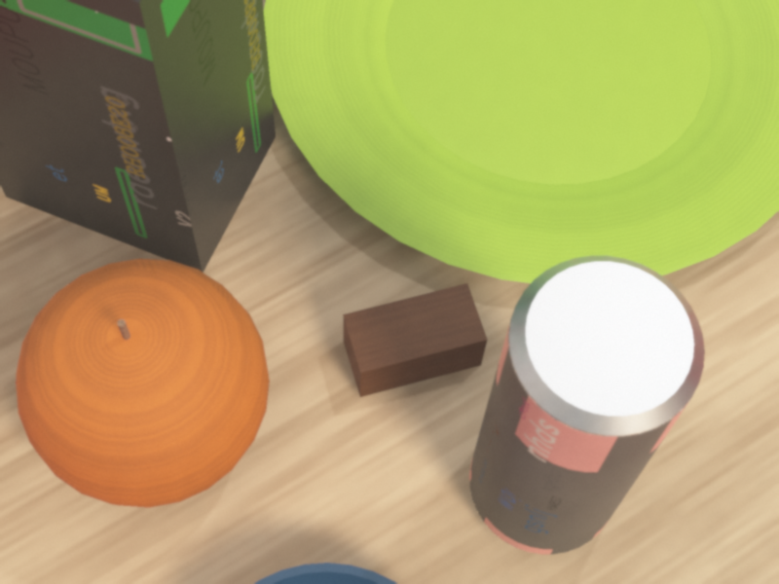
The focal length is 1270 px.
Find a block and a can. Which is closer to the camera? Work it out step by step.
Block: at (414, 340), depth ≈ 45.7 cm
Can: at (581, 399), depth ≈ 33.1 cm
Comparison: 33.1 < 45.7
Answer: can
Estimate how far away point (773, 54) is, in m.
0.532
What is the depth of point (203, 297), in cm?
41.3
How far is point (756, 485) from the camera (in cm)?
46.2
